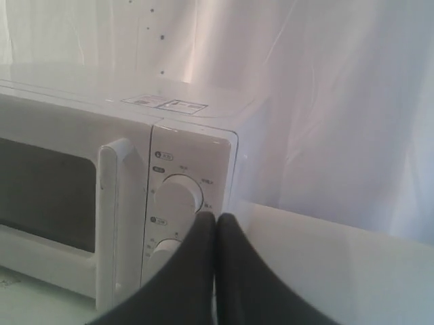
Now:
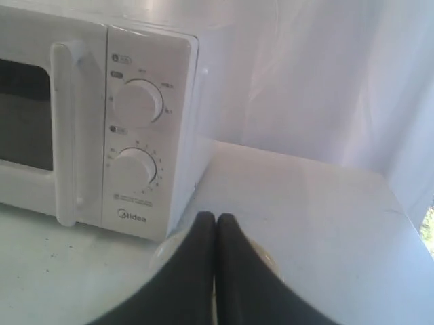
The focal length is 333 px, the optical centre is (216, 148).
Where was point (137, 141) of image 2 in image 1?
[176, 233]
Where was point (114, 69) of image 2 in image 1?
[157, 165]
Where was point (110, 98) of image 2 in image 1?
[152, 191]
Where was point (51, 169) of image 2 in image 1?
[93, 252]
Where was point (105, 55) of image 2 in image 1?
[148, 152]
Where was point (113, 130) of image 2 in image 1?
[153, 220]
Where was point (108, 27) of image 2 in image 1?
[152, 126]
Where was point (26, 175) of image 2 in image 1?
[68, 257]
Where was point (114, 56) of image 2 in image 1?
[157, 153]
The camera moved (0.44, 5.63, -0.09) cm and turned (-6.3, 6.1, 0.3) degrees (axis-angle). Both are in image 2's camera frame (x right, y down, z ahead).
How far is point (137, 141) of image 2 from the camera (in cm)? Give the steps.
Same point in image 1: (176, 233)
Lens distortion: small
Without the rotation = (176, 233) rotated by (6.3, -6.1, -0.3) degrees = (141, 196)
Parallax in y = 196 − 141 = 55 px
Pixels from centre = 196 − 148 = 48 px
Depth = (focal length × move down − pixels from centre × move ahead) / parallax = (333 × 5.63 − 48 × (-0.09)) / 55 = (1874.79 − (-4.32)) / 55 = 1879.11 / 55 = 34.2 cm
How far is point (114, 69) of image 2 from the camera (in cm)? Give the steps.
Same point in image 1: (157, 165)
Lens distortion: small
Without the rotation = (157, 165) rotated by (6.3, -6.1, -0.3) degrees = (120, 129)
Parallax in y = 129 − 69 = 60 px
Pixels from centre = 129 − 148 = -19 px
Depth = (focal length × move down − pixels from centre × move ahead) / parallax = (333 × 5.63 − (-19) × (-0.09)) / 60 = (1874.79 − 1.71) / 60 = 1873.08 / 60 = 31.2 cm
